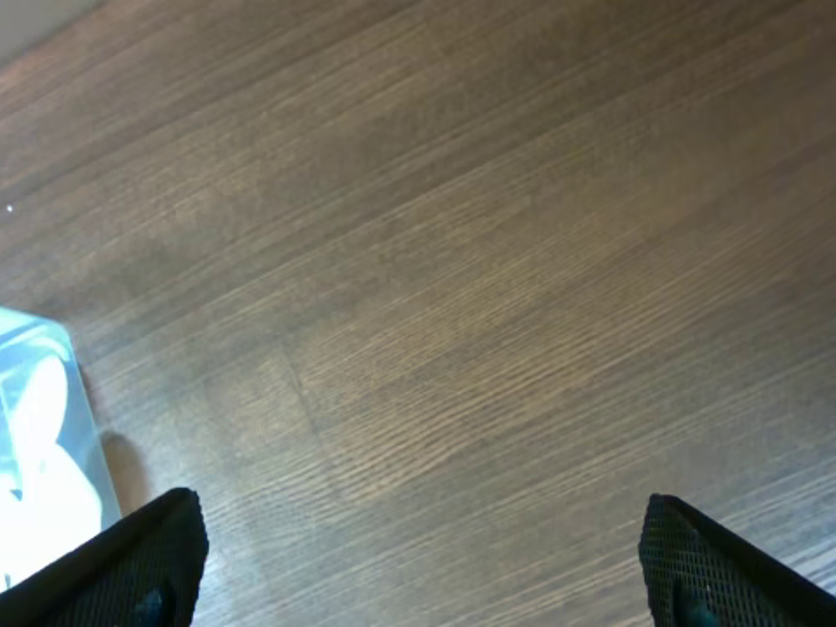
How far is the container at x=2, y=493 from where the fingertips are in centimetres? Roughly is fine.
35 cm
